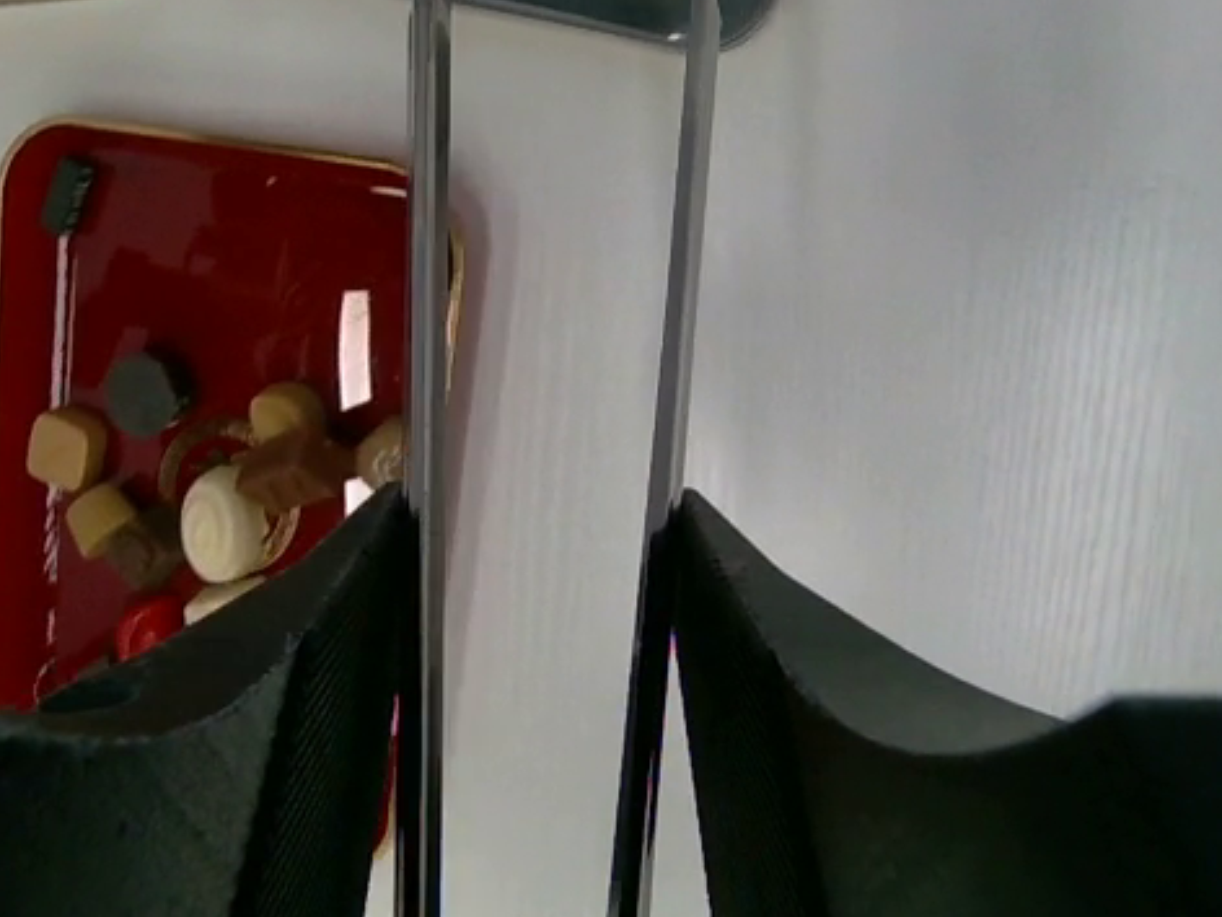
1. the cream-white oval chocolate at (223, 524) broader than 0.5 in
yes
2. What is the distance between the camera and the cream-white oval chocolate at (223, 524), in inches?
It's roughly 13.3 in from the lens.
